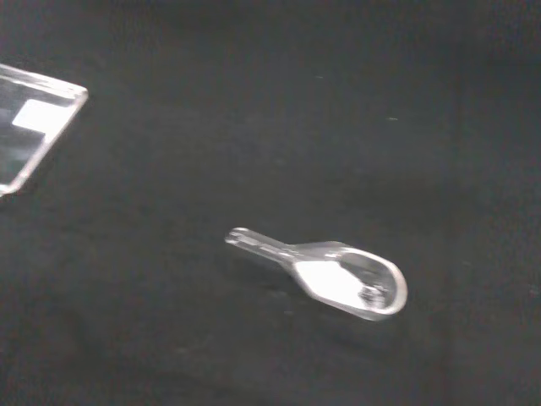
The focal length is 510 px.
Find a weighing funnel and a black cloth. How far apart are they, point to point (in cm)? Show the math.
Weighing funnel: pixel (338, 280), depth ≈ 30.2 cm
Black cloth: pixel (254, 101), depth ≈ 38.7 cm
Gap across the image ≈ 13.3 cm
Depth gap = 38.7 − 30.2 = 8.5 cm
Straight-line distance = √(gap across the image² + depth gap²) = √(13.3² + 8.5²) = 15.8 cm
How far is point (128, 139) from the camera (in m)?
0.356
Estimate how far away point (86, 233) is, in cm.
31.3
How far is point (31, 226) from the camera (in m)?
0.312
